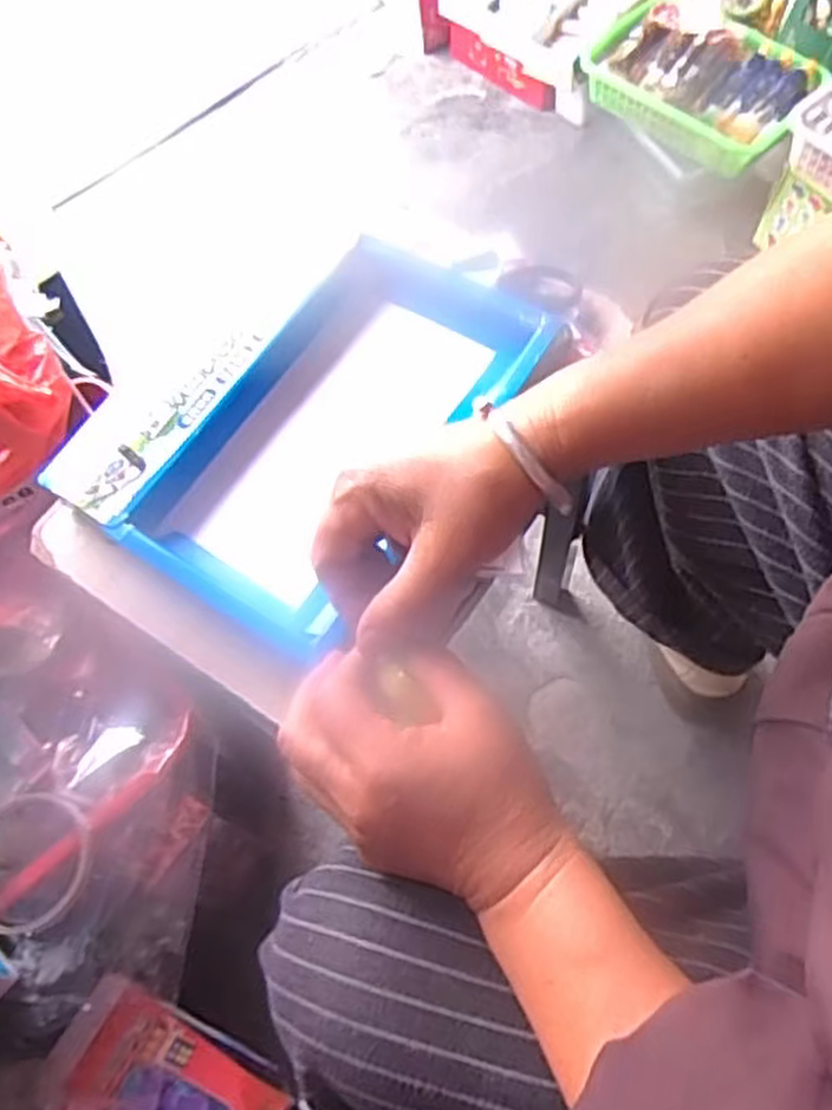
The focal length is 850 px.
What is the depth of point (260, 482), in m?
0.452
